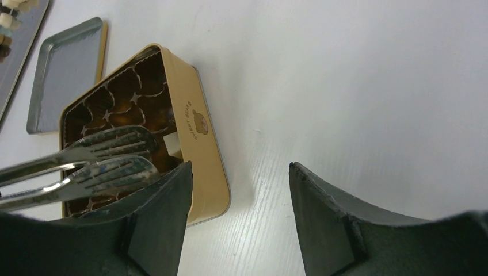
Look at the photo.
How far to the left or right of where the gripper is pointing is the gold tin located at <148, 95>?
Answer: 3.8 inches to the left
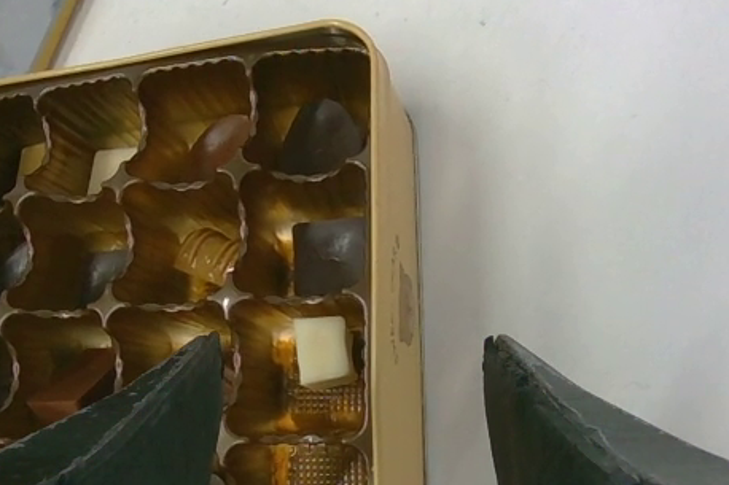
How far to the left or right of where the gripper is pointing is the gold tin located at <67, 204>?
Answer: 4.0 inches to the left
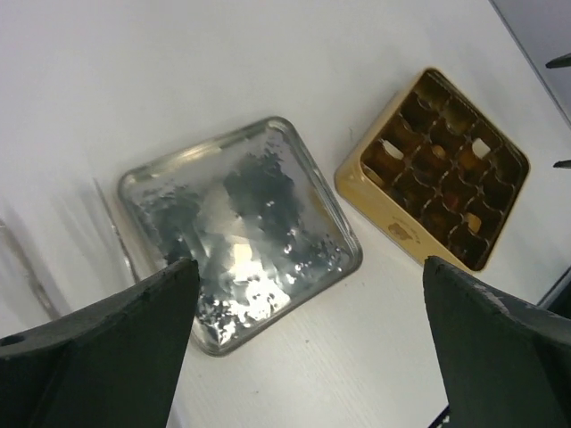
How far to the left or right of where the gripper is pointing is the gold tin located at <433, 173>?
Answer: 5.3 inches to the right
